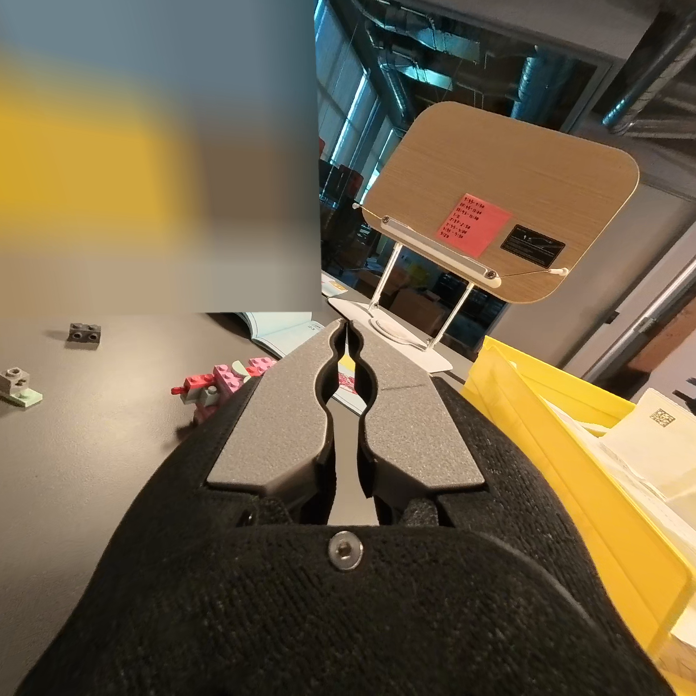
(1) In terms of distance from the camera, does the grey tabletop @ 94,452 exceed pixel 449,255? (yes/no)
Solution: no
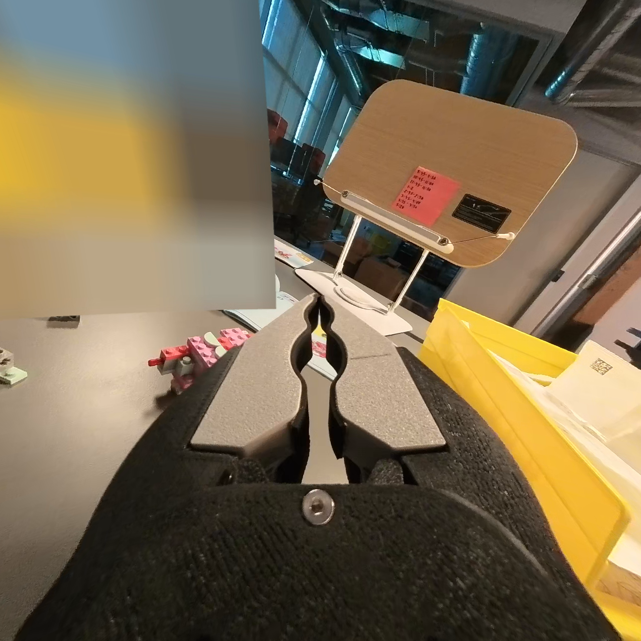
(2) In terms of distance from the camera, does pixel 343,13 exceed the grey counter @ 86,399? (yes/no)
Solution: yes
